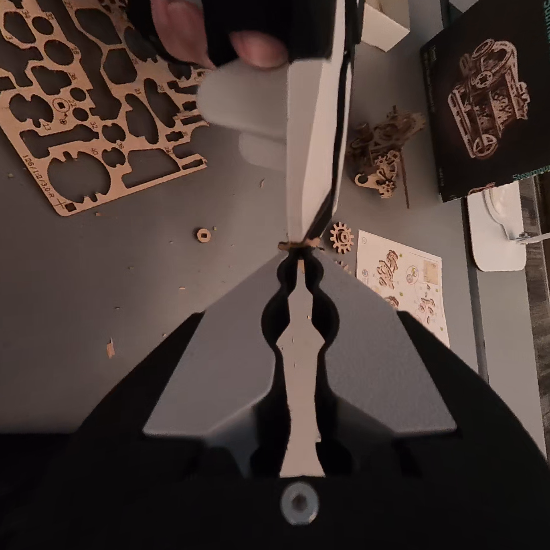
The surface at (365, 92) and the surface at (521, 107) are 0.16m apart.
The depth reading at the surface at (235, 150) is 0.26m.
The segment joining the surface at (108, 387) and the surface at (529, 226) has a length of 2.69m.
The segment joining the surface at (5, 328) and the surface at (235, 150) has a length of 0.18m.
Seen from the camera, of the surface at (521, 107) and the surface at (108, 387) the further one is the surface at (521, 107).
